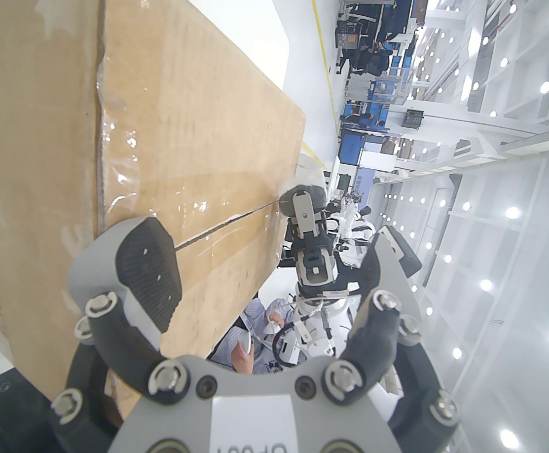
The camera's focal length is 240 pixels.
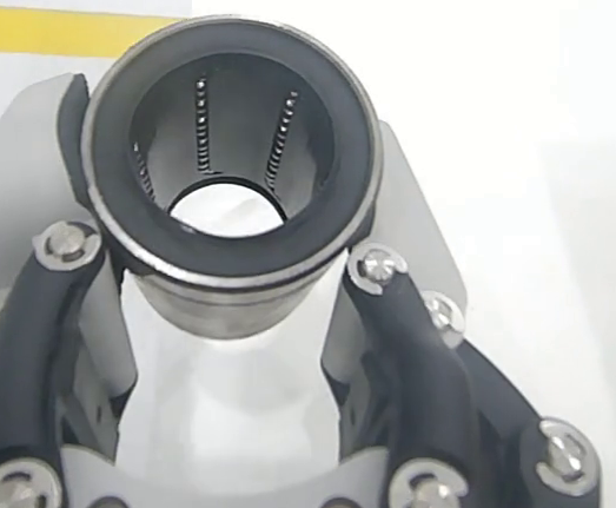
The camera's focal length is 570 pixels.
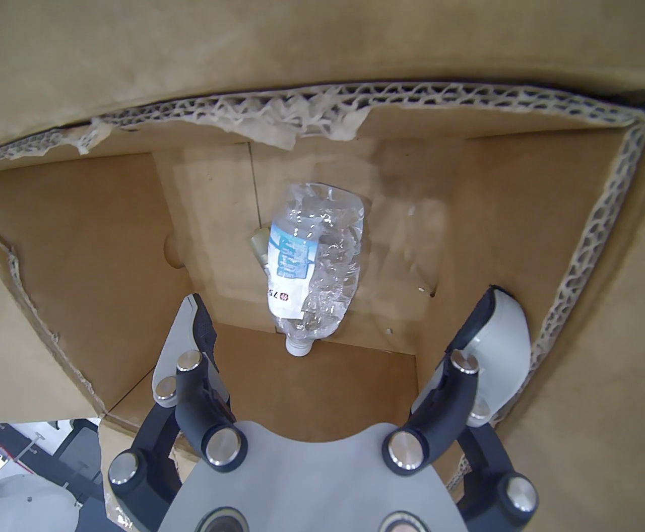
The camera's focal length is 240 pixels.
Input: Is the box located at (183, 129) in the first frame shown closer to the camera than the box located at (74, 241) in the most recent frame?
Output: yes
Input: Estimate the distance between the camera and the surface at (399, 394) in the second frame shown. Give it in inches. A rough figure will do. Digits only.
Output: 3
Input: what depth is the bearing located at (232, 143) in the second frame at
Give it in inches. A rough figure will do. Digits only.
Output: 5
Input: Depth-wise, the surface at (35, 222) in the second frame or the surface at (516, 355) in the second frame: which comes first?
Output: surface at (35, 222) in the second frame
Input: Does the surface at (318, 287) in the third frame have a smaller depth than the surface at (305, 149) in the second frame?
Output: no
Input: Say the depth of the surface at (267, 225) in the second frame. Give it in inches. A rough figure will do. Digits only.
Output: 8
